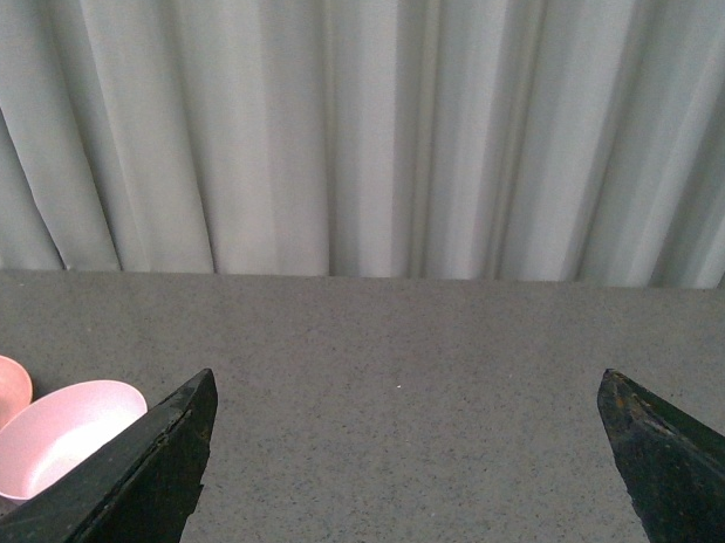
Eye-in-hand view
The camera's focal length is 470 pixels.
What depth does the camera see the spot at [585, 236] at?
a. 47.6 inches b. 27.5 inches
b
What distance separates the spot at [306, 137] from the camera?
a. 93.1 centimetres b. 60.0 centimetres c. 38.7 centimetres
b
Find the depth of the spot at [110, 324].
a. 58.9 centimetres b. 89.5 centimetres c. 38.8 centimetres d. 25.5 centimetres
a
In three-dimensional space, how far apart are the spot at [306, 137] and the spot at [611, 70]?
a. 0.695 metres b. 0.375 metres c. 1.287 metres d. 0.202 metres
b
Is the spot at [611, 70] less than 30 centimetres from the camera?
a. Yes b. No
b
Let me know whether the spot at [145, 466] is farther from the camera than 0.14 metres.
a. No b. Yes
a
